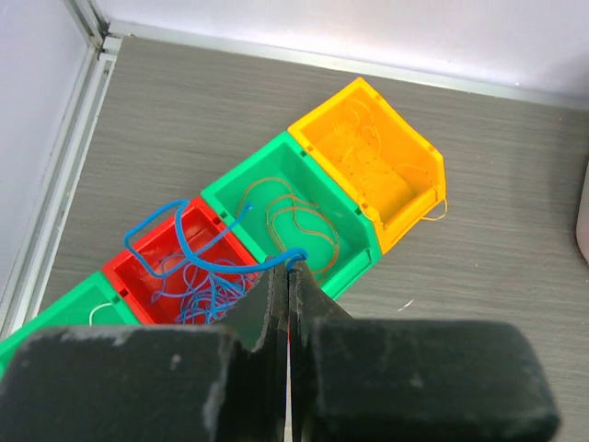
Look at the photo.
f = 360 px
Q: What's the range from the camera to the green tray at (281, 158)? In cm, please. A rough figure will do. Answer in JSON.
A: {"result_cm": 43}
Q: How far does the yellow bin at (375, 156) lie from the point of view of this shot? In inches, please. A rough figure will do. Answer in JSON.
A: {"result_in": 19}
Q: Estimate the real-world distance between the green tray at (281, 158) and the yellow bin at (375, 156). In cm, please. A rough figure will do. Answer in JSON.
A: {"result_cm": 13}
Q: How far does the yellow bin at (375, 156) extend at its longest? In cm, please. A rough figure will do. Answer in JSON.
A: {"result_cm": 18}
